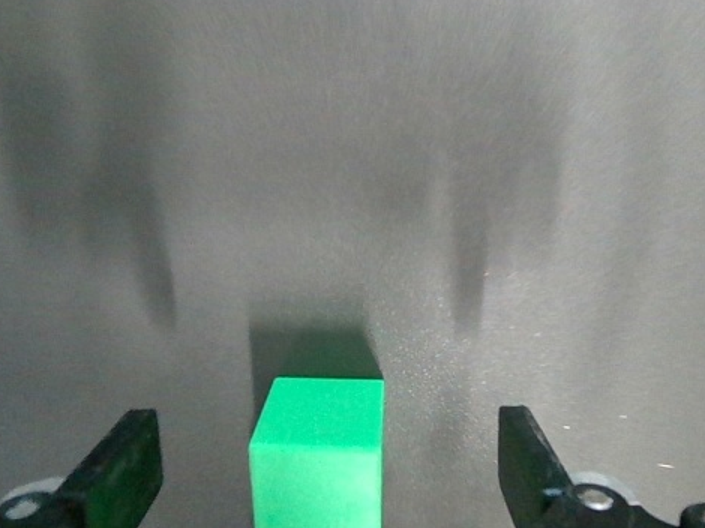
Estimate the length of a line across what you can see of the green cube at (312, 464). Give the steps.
True span: about 3.4 cm
Edges: (249, 463), (382, 466)
Span in pixels = sqrt((382 - 249)^2 + (466 - 463)^2) = 133 px
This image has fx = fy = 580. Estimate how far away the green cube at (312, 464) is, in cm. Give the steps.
Depth = focal length * true span / span in pixels = 580 * 3.4 / 133 = 14.8 cm
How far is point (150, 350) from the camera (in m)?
0.186
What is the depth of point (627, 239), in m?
0.171
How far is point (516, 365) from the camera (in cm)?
18.3
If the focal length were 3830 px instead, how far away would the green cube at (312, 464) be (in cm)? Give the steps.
Depth = focal length * true span / span in pixels = 3830 * 3.4 / 133 = 97.9 cm
